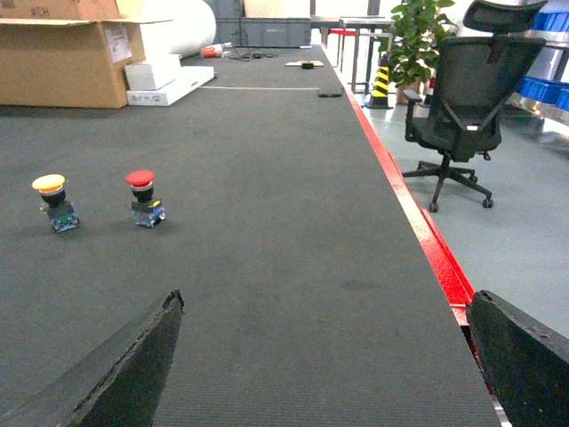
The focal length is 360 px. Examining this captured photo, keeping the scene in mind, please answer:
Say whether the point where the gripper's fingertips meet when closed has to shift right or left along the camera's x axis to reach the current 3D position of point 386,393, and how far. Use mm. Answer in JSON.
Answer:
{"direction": "right", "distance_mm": 76}

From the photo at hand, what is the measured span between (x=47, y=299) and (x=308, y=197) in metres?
0.41

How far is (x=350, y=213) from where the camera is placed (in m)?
0.59

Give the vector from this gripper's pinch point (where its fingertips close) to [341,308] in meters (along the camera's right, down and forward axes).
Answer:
(0.048, 0.075, 0.301)

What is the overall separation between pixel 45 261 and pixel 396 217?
0.51 m

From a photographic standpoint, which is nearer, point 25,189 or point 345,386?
point 345,386

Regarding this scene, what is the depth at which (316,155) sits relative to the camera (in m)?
0.82

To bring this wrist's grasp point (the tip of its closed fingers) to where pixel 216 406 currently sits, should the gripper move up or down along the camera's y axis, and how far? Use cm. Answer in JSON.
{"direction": "down", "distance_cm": 13.6}

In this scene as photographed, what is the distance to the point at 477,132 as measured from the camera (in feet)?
6.50

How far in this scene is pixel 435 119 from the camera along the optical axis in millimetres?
2071

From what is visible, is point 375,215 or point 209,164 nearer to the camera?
point 375,215

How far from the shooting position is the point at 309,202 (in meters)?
0.62

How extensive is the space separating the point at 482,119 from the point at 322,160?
1.65 m

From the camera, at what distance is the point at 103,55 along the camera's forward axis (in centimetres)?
106.3

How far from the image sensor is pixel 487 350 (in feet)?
0.30

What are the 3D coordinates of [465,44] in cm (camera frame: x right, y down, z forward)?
(86.9, -87.9, 176.8)

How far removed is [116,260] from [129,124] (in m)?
0.67

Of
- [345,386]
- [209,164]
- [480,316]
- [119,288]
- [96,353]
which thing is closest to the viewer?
[96,353]

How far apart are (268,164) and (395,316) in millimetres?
470

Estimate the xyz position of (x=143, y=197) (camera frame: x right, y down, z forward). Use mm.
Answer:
(-213, -34, 518)

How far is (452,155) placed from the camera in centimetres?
209.0

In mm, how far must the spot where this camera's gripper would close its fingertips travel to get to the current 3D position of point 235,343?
283

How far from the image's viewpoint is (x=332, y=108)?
3.804 feet

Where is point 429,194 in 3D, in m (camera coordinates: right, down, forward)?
(0.925, -0.180, 2.374)

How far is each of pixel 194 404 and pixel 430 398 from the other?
0.676 ft

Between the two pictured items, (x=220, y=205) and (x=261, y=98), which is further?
(x=261, y=98)

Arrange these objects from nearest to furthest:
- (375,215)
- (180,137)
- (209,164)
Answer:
1. (375,215)
2. (209,164)
3. (180,137)
